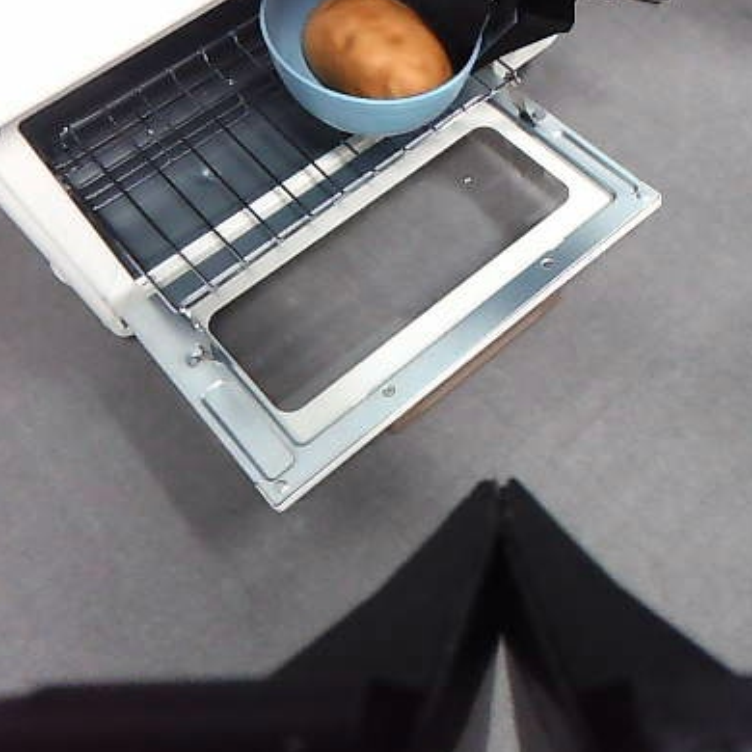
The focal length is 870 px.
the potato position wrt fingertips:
7.0 cm left, then 5.0 cm up, then 39.5 cm forward.
